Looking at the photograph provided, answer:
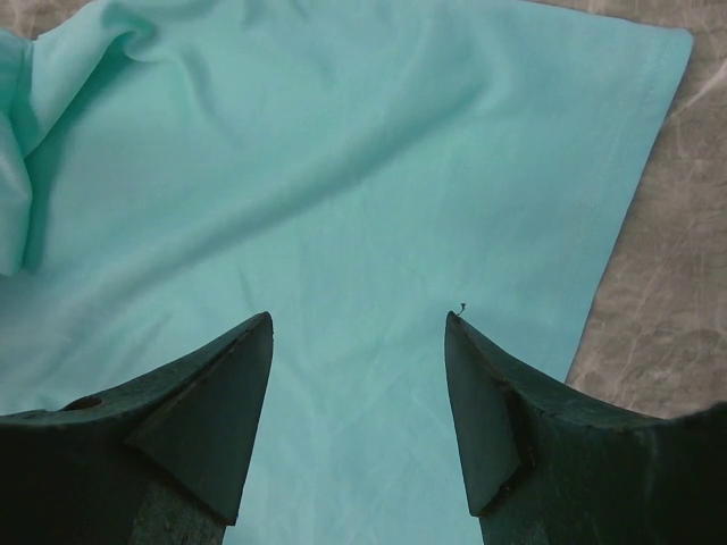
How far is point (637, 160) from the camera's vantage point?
0.723 ft

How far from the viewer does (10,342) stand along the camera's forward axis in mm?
330

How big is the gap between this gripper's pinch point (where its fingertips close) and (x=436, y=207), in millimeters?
116

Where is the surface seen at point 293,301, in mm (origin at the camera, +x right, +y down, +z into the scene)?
(-48, 19, 272)

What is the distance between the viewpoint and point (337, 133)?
250 millimetres

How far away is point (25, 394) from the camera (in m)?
0.334

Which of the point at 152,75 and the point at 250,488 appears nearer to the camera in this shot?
the point at 152,75

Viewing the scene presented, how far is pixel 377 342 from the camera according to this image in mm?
264

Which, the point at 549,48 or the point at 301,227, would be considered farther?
the point at 301,227

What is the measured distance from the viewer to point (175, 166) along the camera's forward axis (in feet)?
0.909

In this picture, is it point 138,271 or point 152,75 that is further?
point 138,271

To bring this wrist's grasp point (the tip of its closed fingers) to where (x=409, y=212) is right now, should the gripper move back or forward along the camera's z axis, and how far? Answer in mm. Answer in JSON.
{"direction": "forward", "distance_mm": 99}

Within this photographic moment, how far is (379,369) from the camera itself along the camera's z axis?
267 mm

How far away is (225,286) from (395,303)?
10.9 cm

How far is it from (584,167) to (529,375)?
0.170 meters

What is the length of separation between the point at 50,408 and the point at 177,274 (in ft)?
0.520

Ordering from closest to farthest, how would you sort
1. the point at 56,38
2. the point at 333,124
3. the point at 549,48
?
the point at 549,48
the point at 333,124
the point at 56,38

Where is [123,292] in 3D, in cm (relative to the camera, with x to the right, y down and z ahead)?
(-16.8, 1.5, 29.9)

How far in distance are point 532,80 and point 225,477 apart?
223 millimetres

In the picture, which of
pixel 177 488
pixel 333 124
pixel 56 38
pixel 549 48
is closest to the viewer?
pixel 177 488

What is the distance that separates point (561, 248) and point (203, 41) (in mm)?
235

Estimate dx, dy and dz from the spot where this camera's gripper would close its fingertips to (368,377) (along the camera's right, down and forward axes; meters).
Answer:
(0.003, 0.046, 0.120)

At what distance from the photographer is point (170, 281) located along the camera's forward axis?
0.290 m

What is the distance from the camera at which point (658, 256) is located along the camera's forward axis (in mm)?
225

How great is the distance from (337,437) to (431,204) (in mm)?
155

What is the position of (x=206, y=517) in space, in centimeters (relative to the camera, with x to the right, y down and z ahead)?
(-3.5, 5.2, 9.2)

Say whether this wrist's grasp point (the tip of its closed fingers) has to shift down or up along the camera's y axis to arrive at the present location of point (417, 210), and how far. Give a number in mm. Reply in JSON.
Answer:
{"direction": "up", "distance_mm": 51}
